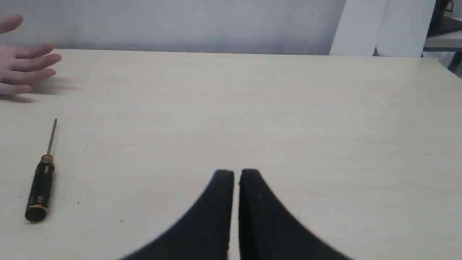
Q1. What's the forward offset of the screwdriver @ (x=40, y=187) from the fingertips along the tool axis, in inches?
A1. In the gripper's forward direction, the gap from the tips to the screwdriver @ (x=40, y=187) measures 6.8 inches.

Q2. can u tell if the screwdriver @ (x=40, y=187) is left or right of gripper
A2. To grasp the screwdriver @ (x=40, y=187), the jaws have to slide left.

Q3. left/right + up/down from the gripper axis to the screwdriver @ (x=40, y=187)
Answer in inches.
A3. The in-plane displacement from the gripper axis to the screwdriver @ (x=40, y=187) amounts to 7.7 inches left and 4.4 inches down.

